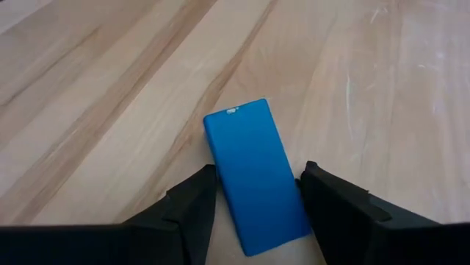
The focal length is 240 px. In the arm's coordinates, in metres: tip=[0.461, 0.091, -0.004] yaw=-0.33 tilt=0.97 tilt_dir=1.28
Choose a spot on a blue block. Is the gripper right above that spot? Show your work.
Blue block: at (250, 158)
Where the gripper would land: (259, 174)
Error right in the picture: about -0.004 m
Error up in the picture: about 0.000 m
Picture right, in the arm's axes = (cos(yaw), sin(yaw)) = (cos(-0.33), sin(-0.33)) = (0.946, -0.324)
Picture up, in the arm's axes = (-sin(yaw), cos(yaw)) = (0.324, 0.946)
Move = error right * picture right + error up * picture up = -0.004 * (0.946, -0.324) + 0.000 * (0.324, 0.946) = (-0.004, 0.001) m
Target = tip + move = (0.461, 0.091) + (-0.004, 0.001) = (0.457, 0.092) m
Length of the move = sqrt((-0.004)^2 + 0.001^2) = 0.004 m
Lined up (within 0.02 m)? 0.004 < 0.02, so yes
